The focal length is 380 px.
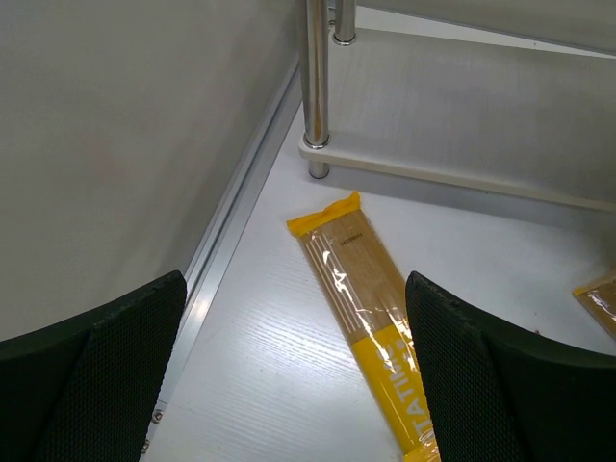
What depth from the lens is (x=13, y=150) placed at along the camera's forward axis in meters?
0.222

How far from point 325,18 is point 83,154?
203 mm

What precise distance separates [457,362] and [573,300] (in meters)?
0.406

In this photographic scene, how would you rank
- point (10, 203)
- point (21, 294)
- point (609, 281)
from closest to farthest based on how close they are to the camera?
point (10, 203)
point (21, 294)
point (609, 281)

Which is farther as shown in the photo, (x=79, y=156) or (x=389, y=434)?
(x=389, y=434)

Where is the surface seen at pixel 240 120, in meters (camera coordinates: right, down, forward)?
(-0.090, -0.150, 0.497)

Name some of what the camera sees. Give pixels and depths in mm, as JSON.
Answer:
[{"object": "yellow pack", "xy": [362, 318], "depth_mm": 387}]

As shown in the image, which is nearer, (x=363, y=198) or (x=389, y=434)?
(x=389, y=434)

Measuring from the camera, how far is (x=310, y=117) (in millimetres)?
375

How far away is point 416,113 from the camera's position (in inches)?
16.74

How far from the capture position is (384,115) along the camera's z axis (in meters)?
0.426

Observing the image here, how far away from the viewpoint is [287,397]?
0.381 meters

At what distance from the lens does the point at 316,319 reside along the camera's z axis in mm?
410

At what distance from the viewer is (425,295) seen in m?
0.116

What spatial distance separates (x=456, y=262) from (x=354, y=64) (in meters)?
0.265

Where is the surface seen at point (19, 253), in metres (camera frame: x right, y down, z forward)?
(-0.191, 0.013, 0.248)

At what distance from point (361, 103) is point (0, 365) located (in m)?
0.425

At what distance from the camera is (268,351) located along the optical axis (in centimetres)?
40.0
